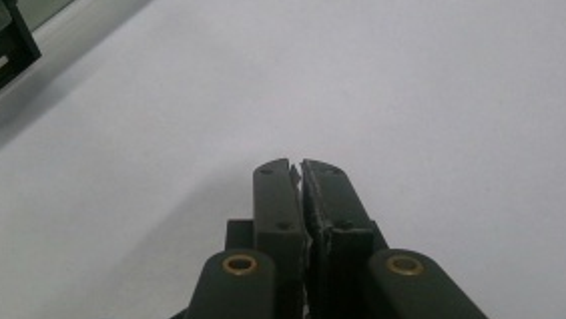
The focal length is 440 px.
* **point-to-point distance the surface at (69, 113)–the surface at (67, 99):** 0.4 centimetres
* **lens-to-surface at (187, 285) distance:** 10.1 centimetres
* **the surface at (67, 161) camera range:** 10.8 centimetres
